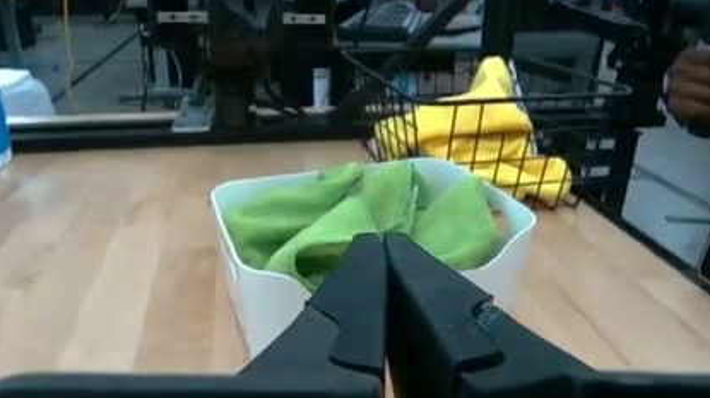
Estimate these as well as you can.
1. What is the true 3D distance from the surface at [428, 166] to the surface at [644, 192]? Reply in plain English.
The 3D distance between the surface at [428, 166] and the surface at [644, 192] comes to 3074 millimeters.
2. i need the depth for the surface at [204, 16]
Reply in plain English.
Relative to the camera, the surface at [204, 16] sits at a depth of 541 millimeters.
3. What's the as-the-crow-flies distance from the surface at [105, 313] to the surface at [426, 48]? Reply in plain English.
From the surface at [105, 313] to the surface at [426, 48] it is 562 millimeters.
4. Give the depth of the surface at [445, 9] relative to the camera. Reply in plain English.
The surface at [445, 9] is at a depth of 747 millimeters.
